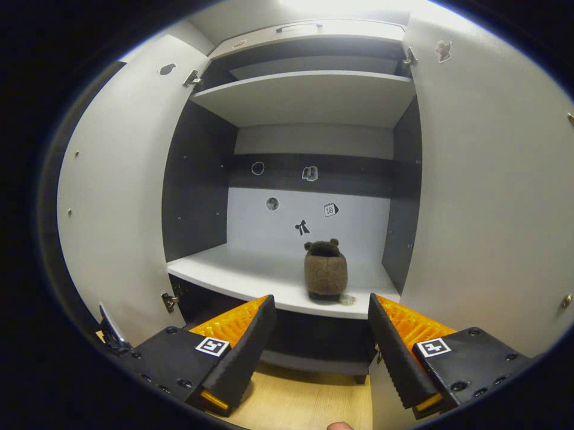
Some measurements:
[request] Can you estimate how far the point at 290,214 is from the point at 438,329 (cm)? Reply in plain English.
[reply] It comes to 52.1 centimeters.
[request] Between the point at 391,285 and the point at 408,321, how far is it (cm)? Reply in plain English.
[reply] roughly 31.2 centimeters
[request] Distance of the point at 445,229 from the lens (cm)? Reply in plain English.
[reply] 14.3 centimeters or so.
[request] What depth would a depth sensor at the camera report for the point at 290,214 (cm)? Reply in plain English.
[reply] Roughly 57.2 centimeters from the viewpoint.
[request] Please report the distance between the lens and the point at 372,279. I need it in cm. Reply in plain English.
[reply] Depth: 37.6 centimeters.
